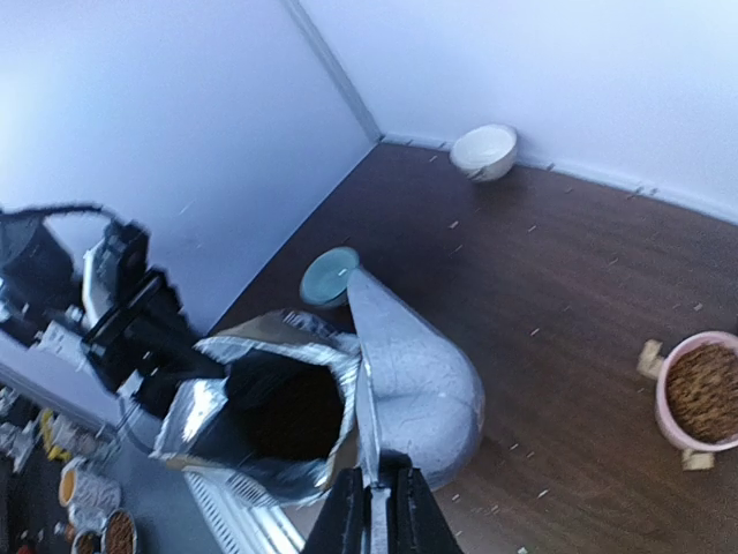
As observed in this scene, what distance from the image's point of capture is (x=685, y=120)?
0.388 m

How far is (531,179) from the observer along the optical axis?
62.1cm

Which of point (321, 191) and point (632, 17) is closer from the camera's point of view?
point (632, 17)

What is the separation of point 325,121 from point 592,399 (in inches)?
31.87

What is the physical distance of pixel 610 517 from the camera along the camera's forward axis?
0.299 meters

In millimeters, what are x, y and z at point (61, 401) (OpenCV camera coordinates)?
(-705, 283, 652)

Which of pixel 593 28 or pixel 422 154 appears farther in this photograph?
pixel 422 154

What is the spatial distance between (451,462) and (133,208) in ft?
2.551

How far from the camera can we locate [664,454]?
306 mm

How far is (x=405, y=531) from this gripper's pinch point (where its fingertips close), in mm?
31

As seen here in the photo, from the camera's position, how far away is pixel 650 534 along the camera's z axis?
0.265 m

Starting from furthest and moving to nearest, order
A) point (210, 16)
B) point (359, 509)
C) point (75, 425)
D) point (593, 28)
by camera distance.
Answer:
point (75, 425) → point (210, 16) → point (593, 28) → point (359, 509)

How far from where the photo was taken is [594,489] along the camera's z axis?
0.326m

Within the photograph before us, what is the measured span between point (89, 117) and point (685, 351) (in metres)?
0.958

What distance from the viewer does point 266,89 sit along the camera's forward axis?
2.530 feet

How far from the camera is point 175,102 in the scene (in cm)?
65.2

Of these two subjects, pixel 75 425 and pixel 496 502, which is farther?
pixel 75 425

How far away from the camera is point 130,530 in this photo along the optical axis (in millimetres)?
520

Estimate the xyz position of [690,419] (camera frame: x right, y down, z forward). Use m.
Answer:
(0.315, 0.145, 0.285)

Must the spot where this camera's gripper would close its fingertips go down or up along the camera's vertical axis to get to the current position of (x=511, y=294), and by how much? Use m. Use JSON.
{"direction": "up", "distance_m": 0.027}

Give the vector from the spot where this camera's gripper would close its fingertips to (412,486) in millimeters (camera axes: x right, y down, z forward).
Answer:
(6, -8, -15)

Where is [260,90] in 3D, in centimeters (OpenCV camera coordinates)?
(-25.0, -39.9, 76.1)

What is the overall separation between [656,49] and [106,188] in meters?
0.915

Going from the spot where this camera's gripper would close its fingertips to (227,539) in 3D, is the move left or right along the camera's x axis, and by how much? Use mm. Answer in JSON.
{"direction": "left", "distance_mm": 229}

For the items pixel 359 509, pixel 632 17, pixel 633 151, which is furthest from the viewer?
pixel 633 151

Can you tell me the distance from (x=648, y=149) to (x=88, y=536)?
4.084ft

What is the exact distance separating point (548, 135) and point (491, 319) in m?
0.352
